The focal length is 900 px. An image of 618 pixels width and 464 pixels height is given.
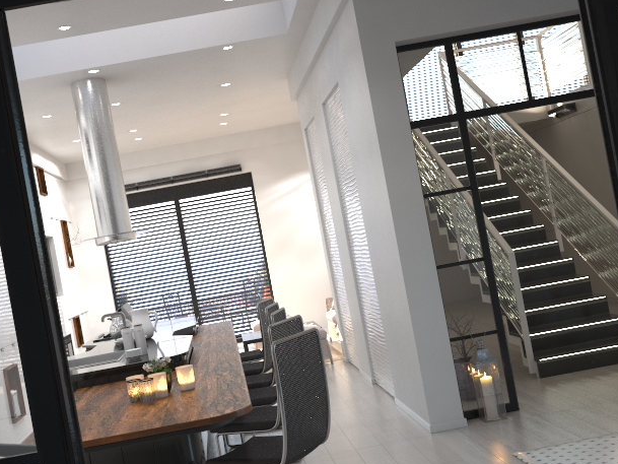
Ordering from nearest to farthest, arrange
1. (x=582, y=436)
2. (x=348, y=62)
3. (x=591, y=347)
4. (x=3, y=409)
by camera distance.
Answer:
(x=3, y=409) < (x=582, y=436) < (x=348, y=62) < (x=591, y=347)

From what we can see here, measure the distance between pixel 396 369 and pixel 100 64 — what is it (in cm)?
377

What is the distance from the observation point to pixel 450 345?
20.7 feet

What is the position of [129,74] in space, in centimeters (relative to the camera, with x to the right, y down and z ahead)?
(-174, -153, 865)

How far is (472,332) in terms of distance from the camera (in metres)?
6.52

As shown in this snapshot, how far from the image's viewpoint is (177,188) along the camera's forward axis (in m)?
14.6

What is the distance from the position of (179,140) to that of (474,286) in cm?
840

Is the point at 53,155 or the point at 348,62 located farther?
the point at 53,155

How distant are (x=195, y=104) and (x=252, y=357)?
3.81m

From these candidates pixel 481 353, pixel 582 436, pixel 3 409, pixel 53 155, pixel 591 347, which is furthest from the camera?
pixel 53 155

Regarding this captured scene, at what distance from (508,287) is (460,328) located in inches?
57.0

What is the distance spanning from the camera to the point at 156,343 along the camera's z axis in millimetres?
6806

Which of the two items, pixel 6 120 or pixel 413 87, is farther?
pixel 413 87

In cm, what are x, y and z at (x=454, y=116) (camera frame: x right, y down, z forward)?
(103, -82, 653)

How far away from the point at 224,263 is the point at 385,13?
899 cm

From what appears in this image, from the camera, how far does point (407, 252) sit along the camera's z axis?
629 cm

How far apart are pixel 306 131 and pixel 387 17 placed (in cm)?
404

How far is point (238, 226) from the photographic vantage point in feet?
48.3

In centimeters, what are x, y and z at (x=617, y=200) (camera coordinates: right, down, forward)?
(70, -7, 211)

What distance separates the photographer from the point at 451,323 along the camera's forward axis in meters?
6.50

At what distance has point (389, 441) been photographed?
624 centimetres

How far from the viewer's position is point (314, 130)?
9712mm
